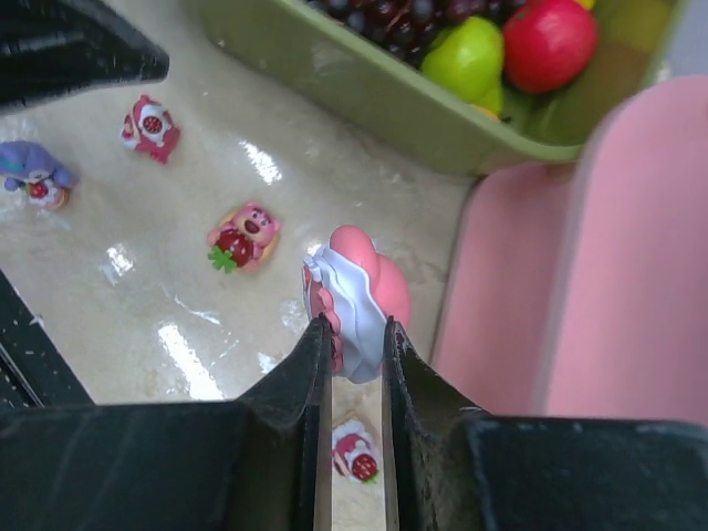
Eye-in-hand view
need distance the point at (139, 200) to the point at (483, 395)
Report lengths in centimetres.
36.5 centimetres
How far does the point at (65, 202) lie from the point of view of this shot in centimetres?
36.7 centimetres
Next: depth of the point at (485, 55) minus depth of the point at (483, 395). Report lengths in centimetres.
-6.5 centimetres
